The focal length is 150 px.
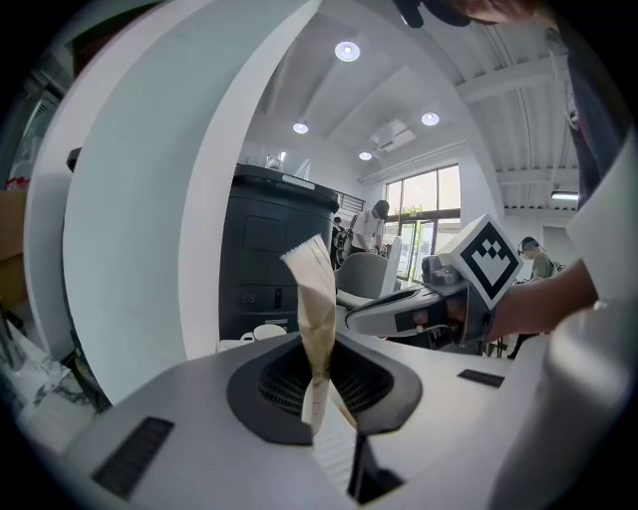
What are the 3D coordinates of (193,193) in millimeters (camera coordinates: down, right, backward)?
(-70, -138, -131)

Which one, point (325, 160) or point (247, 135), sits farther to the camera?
point (325, 160)

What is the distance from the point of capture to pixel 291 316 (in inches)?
24.40

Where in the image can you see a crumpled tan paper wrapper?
[317,320]

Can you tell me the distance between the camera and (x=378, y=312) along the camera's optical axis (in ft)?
0.480

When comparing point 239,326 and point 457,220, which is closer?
point 239,326

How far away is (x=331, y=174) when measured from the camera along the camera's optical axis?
5880 mm

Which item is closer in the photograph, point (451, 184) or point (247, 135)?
point (451, 184)

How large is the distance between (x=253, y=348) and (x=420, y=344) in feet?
0.650

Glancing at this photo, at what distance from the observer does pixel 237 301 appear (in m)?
0.510

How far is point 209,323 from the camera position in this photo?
25.3 centimetres

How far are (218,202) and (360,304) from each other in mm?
1006

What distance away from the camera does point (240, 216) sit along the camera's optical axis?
1.602 ft

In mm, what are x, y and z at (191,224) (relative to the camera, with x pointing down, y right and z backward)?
(-38, -148, -143)

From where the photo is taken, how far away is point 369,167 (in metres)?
6.005

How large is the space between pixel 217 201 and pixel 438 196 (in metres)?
6.182

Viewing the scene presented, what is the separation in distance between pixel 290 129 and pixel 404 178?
490.8 cm

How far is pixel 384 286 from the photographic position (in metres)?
0.262
